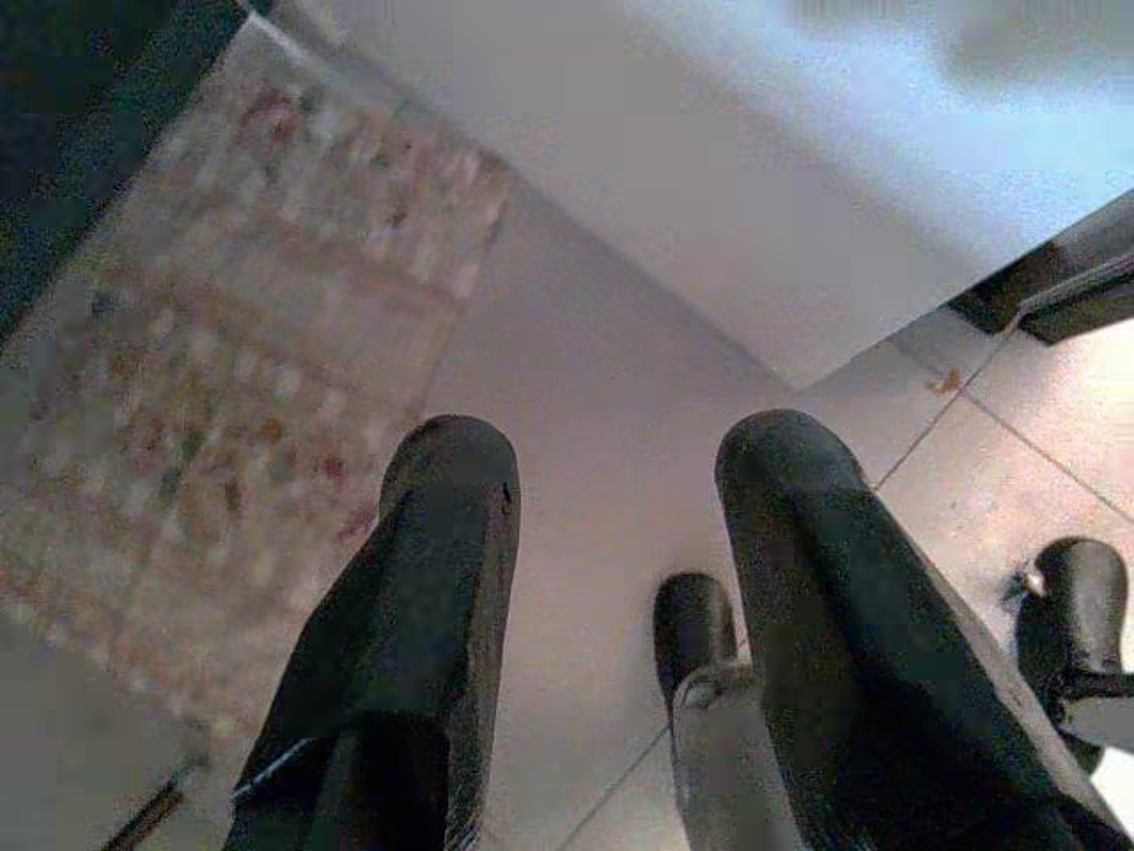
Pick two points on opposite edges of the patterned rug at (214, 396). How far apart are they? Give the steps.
True size: about 61.7 cm
Edge pixels: (65, 644), (389, 106)
Apparent size = sqrt((389 - 65)^2 + (644 - 106)^2) = 628 px
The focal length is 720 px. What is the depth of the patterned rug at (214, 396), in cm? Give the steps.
Depth = focal length * true size / apparent size = 720 * 61.7 / 628 = 70.7 cm
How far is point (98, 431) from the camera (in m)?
0.718
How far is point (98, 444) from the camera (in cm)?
71.7
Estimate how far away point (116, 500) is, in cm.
71.0
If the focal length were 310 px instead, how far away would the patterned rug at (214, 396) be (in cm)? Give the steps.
Depth = focal length * true size / apparent size = 310 * 61.7 / 628 = 30.5 cm
